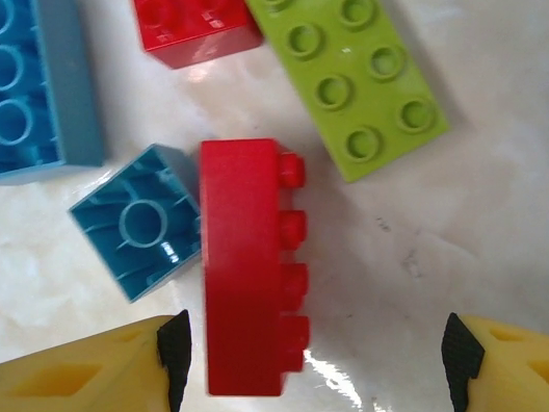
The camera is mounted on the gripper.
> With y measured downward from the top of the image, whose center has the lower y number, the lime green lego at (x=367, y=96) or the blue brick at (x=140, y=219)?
the lime green lego
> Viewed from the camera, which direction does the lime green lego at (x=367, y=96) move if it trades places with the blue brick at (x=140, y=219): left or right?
left
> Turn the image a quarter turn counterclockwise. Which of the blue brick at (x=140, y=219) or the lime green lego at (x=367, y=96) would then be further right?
the blue brick
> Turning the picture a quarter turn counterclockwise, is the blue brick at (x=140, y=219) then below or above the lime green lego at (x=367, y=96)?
below
